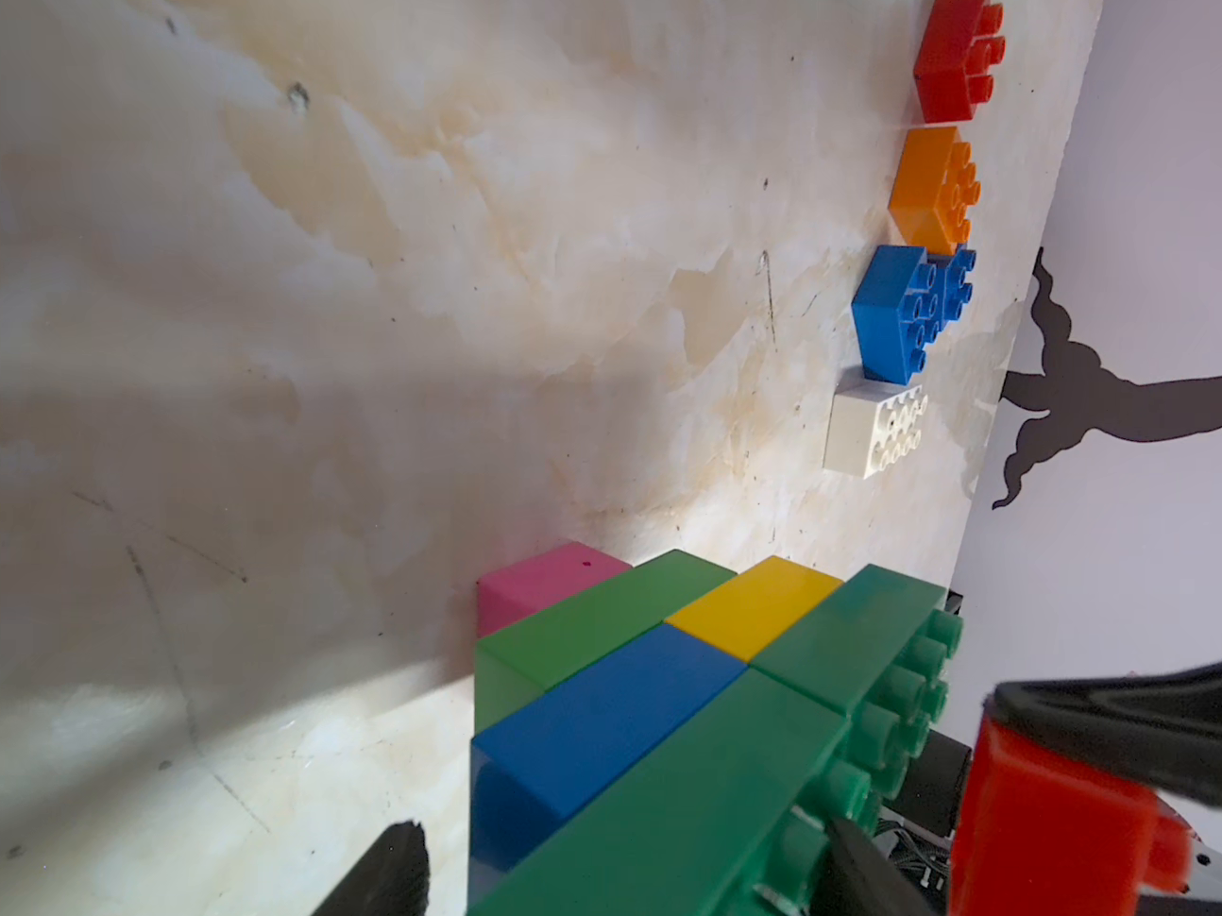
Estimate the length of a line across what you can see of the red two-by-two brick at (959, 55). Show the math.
Real size ≈ 2.9 cm
Edge pixels: (921, 46), (994, 65)
Size in the image = √((994 - 921)² + (65 - 46)²) = 75 px
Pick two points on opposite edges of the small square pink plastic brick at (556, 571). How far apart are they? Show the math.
Real size ≈ 3.2 cm
Edge pixels: (478, 609), (601, 551)
Size in the image = √((601 - 478)² + (609 - 551)²) = 136 px
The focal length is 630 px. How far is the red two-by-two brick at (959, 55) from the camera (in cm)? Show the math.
Distance = focal length × real size / size in the image = 630 × 2.9 / 75 = 24.4 cm
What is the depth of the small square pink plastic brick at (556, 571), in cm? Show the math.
Distance = focal length × real size / size in the image = 630 × 3.2 / 136 = 14.8 cm
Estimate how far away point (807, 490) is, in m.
0.276
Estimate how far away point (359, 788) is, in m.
0.125
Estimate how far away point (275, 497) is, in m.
0.098
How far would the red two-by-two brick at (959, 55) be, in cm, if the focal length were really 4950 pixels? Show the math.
Distance = focal length × real size / size in the image = 4950 × 2.9 / 75 = 191.4 cm
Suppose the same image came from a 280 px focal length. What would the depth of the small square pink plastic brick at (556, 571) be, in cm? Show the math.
Distance = focal length × real size / size in the image = 280 × 3.2 / 136 = 6.6 cm
